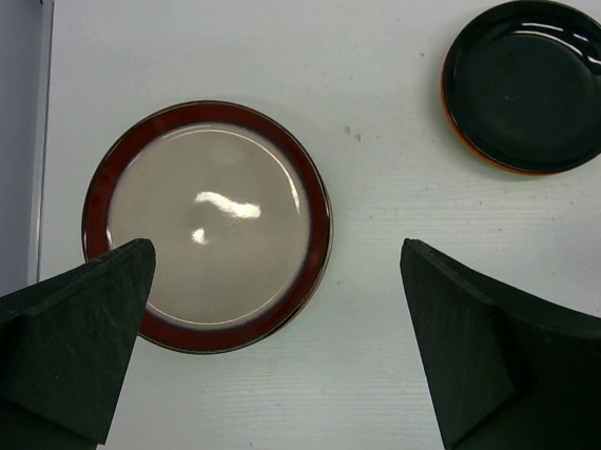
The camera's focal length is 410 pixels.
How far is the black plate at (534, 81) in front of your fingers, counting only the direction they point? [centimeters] Roughly 21.7 centimeters
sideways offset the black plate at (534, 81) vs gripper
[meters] Right: 0.212 meters
